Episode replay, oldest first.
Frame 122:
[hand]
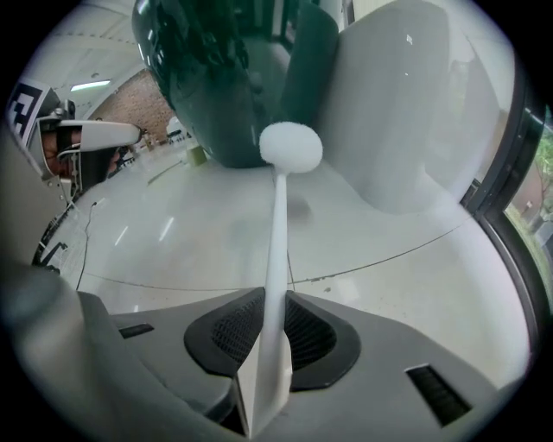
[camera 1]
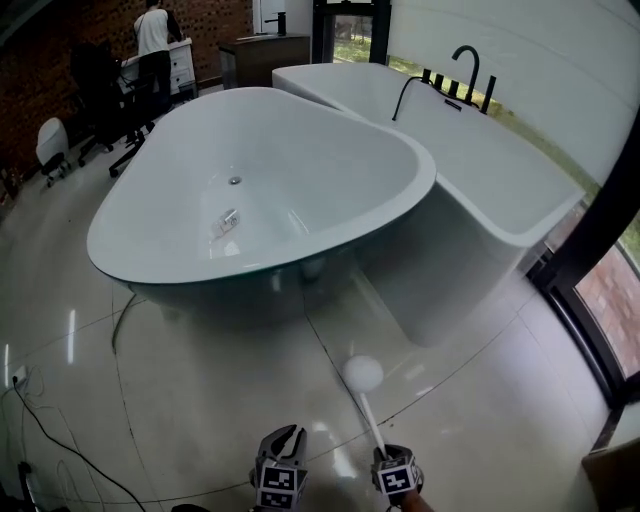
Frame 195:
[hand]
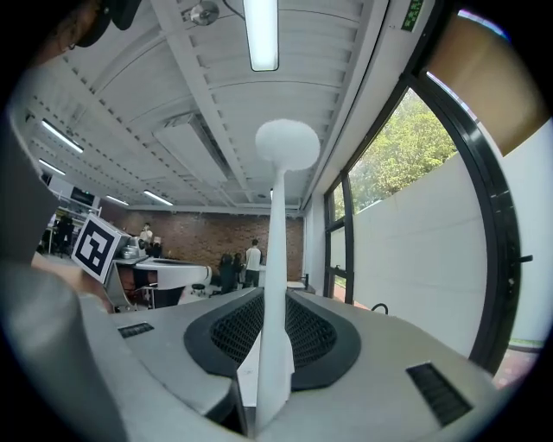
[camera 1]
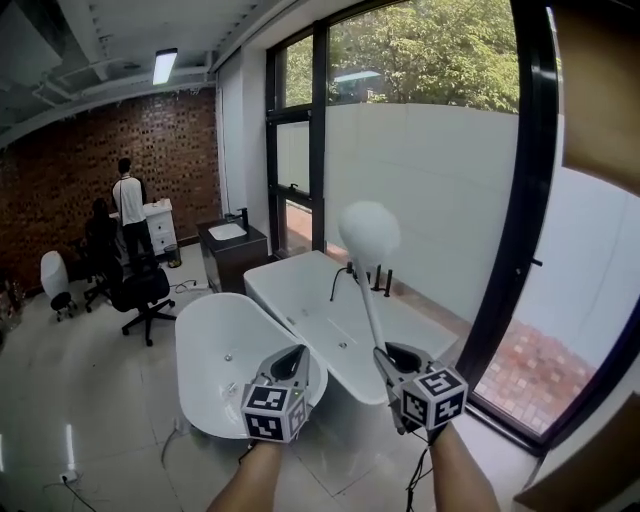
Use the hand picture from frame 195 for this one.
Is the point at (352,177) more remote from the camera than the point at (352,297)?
Yes.
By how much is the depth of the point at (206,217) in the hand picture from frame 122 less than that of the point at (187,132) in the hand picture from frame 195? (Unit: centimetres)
114.1 cm.
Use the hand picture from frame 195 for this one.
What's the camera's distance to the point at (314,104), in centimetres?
159.2 cm.
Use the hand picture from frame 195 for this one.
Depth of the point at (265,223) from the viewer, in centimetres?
524.6 cm.
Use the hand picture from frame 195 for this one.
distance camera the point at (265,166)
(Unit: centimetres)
314.7 cm.
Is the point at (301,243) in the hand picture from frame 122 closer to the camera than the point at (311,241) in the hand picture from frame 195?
Yes.
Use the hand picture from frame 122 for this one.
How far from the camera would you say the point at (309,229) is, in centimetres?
50.7 cm.
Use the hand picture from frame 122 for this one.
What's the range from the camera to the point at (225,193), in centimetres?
69.4 cm.
